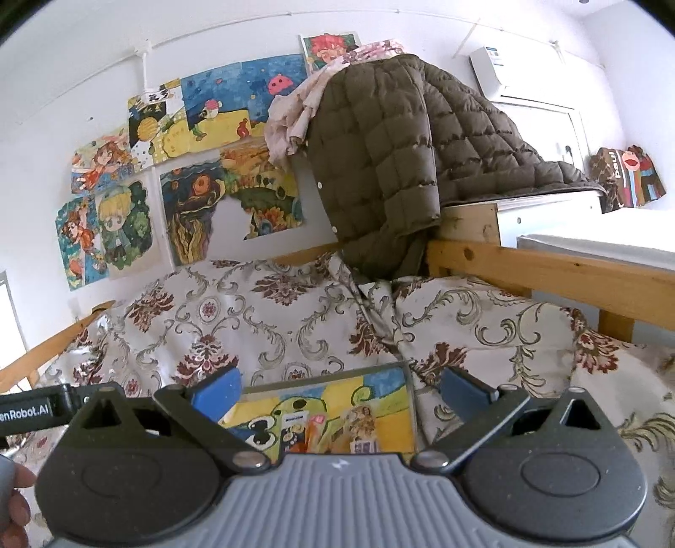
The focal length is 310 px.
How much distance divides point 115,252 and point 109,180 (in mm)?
304

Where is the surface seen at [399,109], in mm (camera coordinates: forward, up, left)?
(629, 425, -134)

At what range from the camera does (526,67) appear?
1097 millimetres

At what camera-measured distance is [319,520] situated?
4.0cm

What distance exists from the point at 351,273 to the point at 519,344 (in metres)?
0.568

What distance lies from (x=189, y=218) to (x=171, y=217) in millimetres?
79

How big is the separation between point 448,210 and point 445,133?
23.8 cm

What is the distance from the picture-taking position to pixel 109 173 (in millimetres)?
948

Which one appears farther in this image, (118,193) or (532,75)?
(532,75)

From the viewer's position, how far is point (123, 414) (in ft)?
0.202

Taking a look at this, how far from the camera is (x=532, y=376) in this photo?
0.293 meters

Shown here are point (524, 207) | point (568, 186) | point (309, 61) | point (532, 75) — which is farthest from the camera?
point (532, 75)

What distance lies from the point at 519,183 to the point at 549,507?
0.743 metres

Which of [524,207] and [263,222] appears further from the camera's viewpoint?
[263,222]

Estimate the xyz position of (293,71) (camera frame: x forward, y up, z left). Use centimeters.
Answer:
(103.9, 90.5, 19.7)

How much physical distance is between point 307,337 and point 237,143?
84.1cm

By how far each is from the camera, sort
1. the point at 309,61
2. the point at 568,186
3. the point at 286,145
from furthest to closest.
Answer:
1. the point at 309,61
2. the point at 286,145
3. the point at 568,186

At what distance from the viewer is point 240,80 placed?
1.002m

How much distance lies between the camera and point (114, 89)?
2.853 ft

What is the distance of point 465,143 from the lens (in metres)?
0.681

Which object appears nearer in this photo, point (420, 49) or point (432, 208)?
point (432, 208)

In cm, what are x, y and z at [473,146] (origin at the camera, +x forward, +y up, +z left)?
(67.8, 36.8, -33.3)

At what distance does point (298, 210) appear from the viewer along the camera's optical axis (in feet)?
3.811
